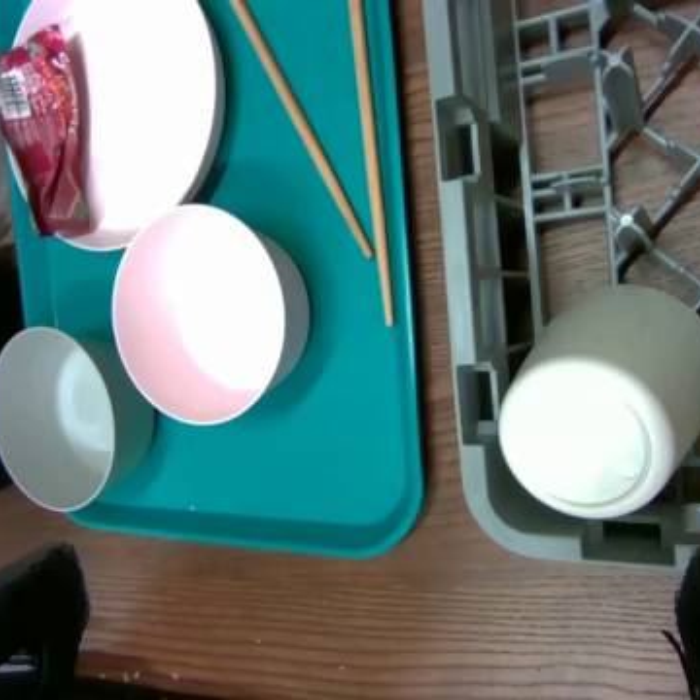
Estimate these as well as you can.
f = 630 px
Suppose the white cup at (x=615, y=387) gets packed so it sits right over the red wrapper. In the photo, does the white cup move right or left?

left

From the viewpoint of someone looking back toward the camera, is the white cup on their left or right?

left

Which has less clearance from the photo's bottom edge, the white cup or the red wrapper?

the white cup

